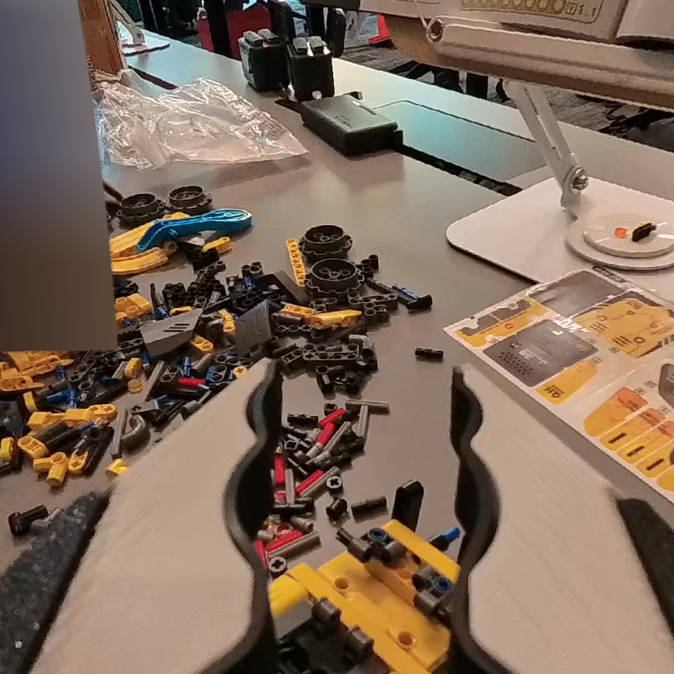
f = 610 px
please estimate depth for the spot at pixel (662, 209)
approximately 47 centimeters

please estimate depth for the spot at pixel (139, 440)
approximately 32 centimeters

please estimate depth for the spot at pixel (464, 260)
approximately 45 centimeters

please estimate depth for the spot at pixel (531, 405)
approximately 31 centimeters

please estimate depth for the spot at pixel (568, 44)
approximately 32 centimeters

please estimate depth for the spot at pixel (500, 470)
approximately 10 centimeters

